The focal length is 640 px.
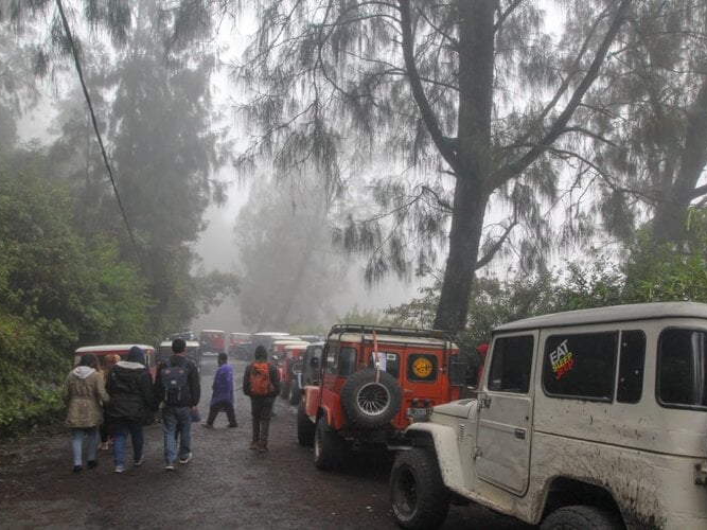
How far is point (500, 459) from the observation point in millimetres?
4763

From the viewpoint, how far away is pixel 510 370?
4916mm

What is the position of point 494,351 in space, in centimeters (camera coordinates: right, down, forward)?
(116, 71, 522)

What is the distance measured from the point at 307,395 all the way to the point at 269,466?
1.45 m

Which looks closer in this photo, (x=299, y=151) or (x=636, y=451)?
(x=636, y=451)

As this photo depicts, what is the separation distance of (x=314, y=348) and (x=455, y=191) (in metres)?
5.72

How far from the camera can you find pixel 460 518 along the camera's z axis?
6460 millimetres

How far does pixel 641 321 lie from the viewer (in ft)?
12.3

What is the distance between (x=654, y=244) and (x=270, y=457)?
705cm

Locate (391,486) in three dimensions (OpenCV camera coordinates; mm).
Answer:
(374, 2158, 6218)

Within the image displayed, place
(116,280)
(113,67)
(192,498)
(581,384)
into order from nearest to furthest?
1. (581,384)
2. (192,498)
3. (116,280)
4. (113,67)

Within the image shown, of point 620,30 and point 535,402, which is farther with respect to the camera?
point 620,30

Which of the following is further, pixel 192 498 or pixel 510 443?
pixel 192 498

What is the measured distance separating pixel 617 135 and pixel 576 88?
1.52 m

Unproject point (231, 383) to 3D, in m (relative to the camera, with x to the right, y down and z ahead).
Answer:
(-2.27, 2.21, 11.99)

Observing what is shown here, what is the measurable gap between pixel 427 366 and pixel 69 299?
12.5 meters

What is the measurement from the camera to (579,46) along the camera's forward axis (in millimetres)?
12980

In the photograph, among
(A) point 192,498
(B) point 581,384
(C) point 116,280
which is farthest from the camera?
(C) point 116,280

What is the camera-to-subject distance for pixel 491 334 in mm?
5371

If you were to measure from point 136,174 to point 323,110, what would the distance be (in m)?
21.3

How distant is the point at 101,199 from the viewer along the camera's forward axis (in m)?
30.6

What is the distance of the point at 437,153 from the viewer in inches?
508

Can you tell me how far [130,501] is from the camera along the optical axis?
683cm
